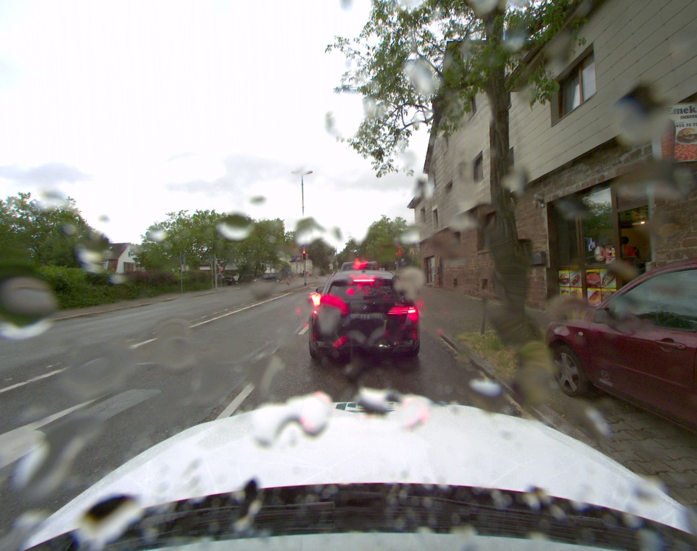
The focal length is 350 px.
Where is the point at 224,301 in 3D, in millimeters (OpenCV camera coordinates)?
(-6503, 1313, 18940)

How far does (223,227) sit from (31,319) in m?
42.7

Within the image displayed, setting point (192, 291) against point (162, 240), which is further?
point (162, 240)

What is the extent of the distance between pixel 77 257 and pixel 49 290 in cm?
2654

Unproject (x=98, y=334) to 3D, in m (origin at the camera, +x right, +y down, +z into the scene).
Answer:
(-6.43, 1.50, 9.37)

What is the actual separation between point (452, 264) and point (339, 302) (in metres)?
14.5

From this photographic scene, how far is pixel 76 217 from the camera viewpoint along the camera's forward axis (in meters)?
55.7

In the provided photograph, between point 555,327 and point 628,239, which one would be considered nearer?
point 555,327

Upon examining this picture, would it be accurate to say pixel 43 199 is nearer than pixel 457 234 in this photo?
No

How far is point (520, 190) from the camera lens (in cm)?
1098

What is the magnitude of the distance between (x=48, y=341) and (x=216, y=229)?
165 feet

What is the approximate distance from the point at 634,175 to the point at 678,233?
165cm

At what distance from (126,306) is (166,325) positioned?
10.7 metres

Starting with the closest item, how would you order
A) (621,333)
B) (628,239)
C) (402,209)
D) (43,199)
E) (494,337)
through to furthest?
(621,333)
(494,337)
(628,239)
(402,209)
(43,199)

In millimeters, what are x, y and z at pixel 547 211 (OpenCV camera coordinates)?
(5501, -1750, 9517)

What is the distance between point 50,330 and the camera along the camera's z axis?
11181 millimetres

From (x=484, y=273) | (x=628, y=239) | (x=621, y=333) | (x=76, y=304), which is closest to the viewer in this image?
(x=621, y=333)

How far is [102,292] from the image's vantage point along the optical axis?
20.4 meters

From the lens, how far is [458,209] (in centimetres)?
1648

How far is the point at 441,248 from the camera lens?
20793mm

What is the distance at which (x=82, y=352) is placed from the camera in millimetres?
7157

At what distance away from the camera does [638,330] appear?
2.81 m

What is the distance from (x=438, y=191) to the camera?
20.0m
